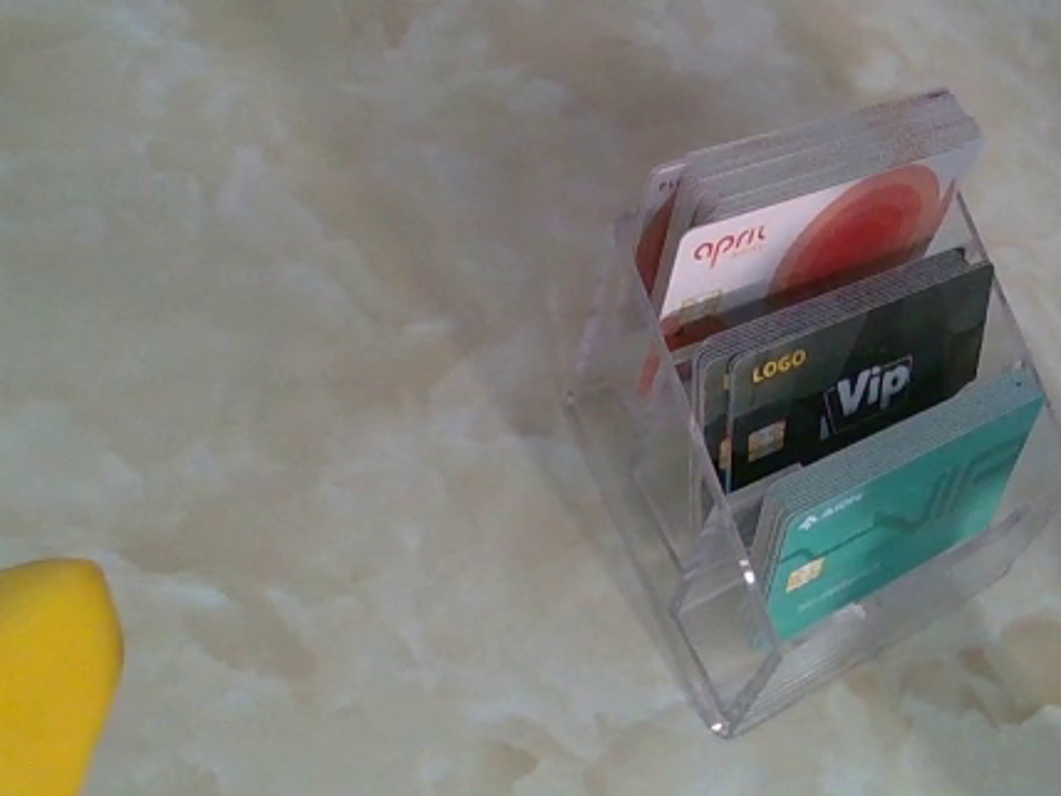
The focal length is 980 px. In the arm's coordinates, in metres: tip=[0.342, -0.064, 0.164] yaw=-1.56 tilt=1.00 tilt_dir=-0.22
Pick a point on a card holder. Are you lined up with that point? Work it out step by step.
Card holder: pixel (685, 526)
Spot straight below the gripper: (374, 721)
Error right in the image ≈ 0.061 m
Error up in the image ≈ 0.040 m
Image right, in the arm's axes = (cos(yaw), sin(yaw)) = (cos(-1.56), sin(-1.56)) = (0.011, -1.000)
Image up, in the arm's axes = (-sin(yaw), cos(yaw)) = (1.000, 0.011)
Move = error right × image right + error up × image up = 0.061 × (0.011, -1.000) + 0.040 × (1.000, 0.011) = (0.041, -0.061) m
Goal = tip + move = (0.342, -0.064) + (0.041, -0.061) = (0.383, -0.125) m
Distance to move = √(0.041² + (-0.061)²) = 0.073 m
Lined up (within 0.02 m)? 0.073 ≥ 0.02, so no
